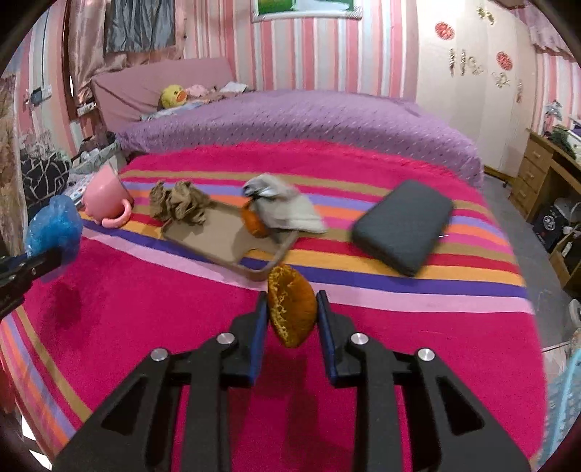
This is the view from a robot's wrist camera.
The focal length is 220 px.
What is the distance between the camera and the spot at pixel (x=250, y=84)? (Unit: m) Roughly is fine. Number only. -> 2.42
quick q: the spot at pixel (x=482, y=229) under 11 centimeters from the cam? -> nope
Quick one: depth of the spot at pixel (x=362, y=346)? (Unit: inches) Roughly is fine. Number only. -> 3
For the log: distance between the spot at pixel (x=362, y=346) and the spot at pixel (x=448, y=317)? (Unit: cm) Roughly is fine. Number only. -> 13
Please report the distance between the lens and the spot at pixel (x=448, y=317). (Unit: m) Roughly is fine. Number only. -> 0.14
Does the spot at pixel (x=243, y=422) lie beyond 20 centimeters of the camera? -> nope
